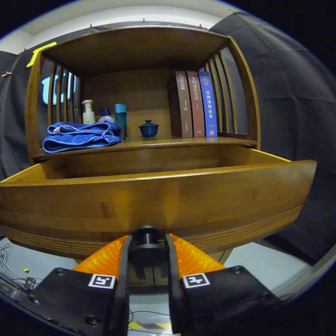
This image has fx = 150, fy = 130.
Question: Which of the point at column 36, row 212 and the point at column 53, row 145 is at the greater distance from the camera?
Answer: the point at column 53, row 145

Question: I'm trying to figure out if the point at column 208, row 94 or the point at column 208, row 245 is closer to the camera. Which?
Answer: the point at column 208, row 245

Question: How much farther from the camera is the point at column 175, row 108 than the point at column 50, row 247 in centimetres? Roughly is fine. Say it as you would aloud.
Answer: thirty-eight centimetres

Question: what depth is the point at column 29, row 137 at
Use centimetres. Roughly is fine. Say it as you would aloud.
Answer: twenty-four centimetres

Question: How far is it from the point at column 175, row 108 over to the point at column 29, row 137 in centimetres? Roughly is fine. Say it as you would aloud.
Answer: forty-six centimetres

